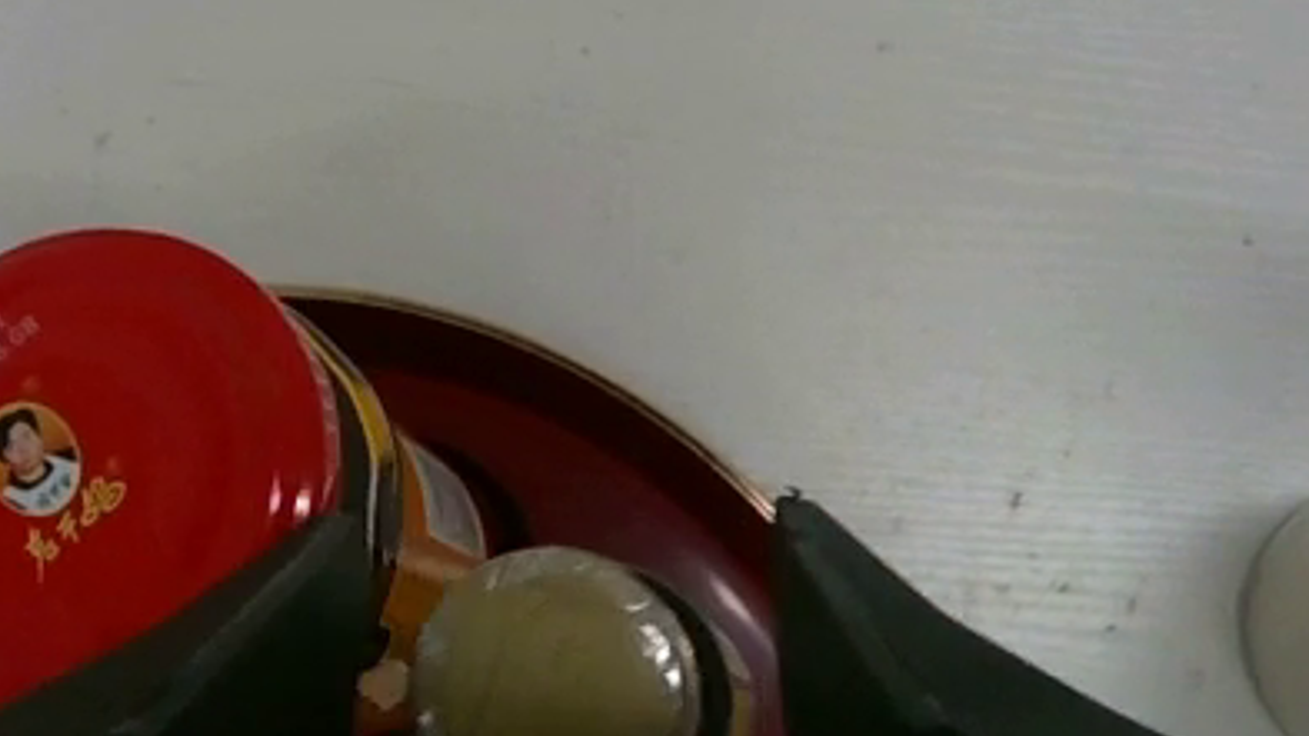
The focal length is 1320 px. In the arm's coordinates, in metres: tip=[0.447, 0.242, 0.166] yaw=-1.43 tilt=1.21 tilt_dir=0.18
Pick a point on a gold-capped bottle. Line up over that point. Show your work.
Gold-capped bottle: pixel (554, 694)
Spot straight below the gripper: (661, 671)
Offset right in the image ≈ 0.001 m
Offset up in the image ≈ -0.019 m
Image right, in the arm's axes = (cos(yaw), sin(yaw)) = (cos(-1.43), sin(-1.43)) = (0.140, -0.990)
Image up, in the arm's axes = (-sin(yaw), cos(yaw)) = (0.990, 0.140)
Move = offset right × image right + offset up × image up = 0.001 × (0.140, -0.990) + (-0.019) × (0.990, 0.140) = (-0.019, -0.004) m
Goal = tip + move = (0.447, 0.242) + (-0.019, -0.004) = (0.428, 0.238) m
Length of the move = √((-0.019)² + (-0.004)²) = 0.019 m
Lined up to begin with (within 0.02 m)? 0.019 < 0.02, so yes
